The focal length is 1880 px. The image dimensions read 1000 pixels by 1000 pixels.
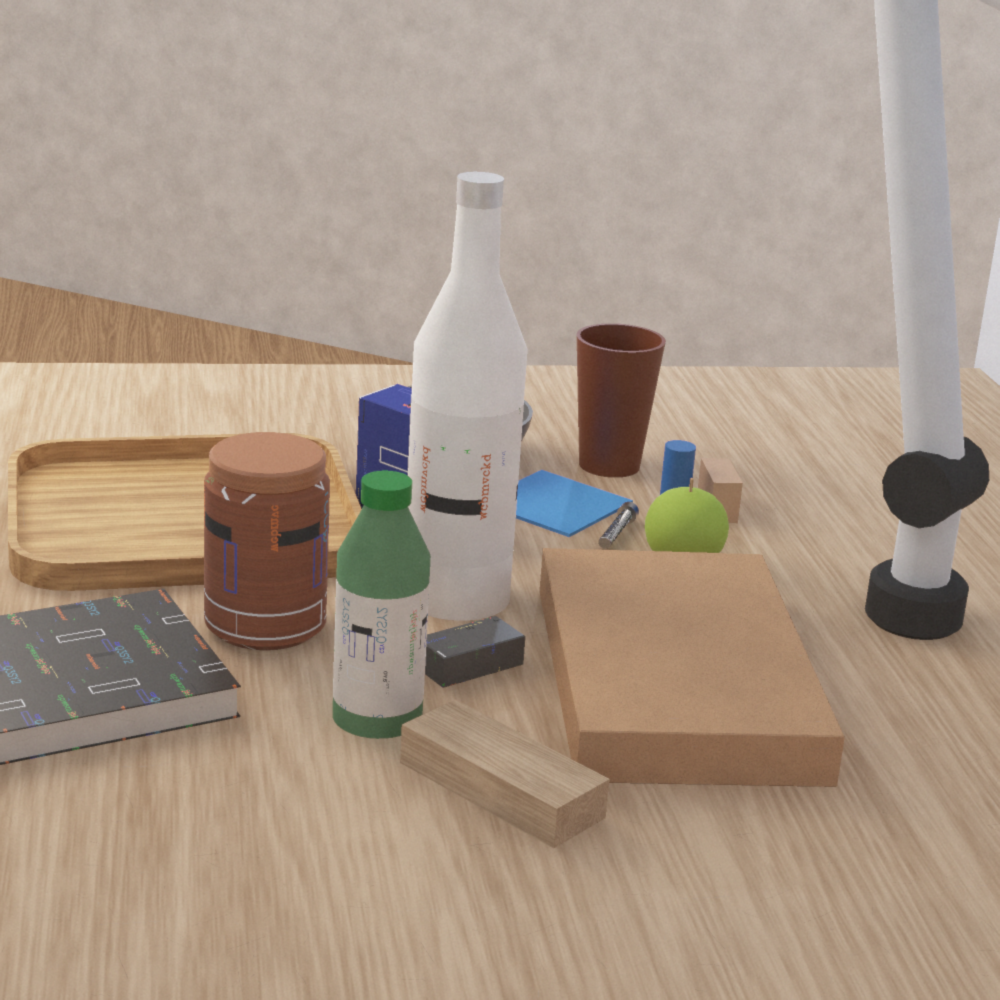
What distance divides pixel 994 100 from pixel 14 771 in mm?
3085

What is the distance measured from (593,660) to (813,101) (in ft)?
9.570

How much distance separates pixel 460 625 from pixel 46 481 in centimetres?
40.7

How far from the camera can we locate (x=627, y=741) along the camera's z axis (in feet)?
3.627

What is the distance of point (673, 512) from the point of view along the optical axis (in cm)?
137.2

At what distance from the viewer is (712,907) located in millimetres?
1008

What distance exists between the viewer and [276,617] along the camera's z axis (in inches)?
48.30

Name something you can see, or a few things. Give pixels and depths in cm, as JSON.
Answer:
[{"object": "box", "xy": [684, 670], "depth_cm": 117.7}, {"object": "bolt", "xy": [619, 523], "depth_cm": 143.8}]

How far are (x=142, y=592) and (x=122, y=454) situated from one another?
0.277 metres

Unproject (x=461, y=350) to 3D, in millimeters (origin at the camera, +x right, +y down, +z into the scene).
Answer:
(-25, -97, 1225)

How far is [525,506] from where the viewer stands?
147.8 cm

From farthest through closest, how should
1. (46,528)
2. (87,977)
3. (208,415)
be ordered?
(208,415), (46,528), (87,977)

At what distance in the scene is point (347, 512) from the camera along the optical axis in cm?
143.5

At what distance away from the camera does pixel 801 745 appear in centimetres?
111.4

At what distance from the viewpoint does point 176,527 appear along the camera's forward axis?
1.402 meters

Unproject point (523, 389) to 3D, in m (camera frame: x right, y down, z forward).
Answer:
(0.016, -0.074, 1.262)

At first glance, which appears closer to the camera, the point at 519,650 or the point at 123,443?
the point at 519,650

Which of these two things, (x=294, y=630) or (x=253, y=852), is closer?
(x=253, y=852)
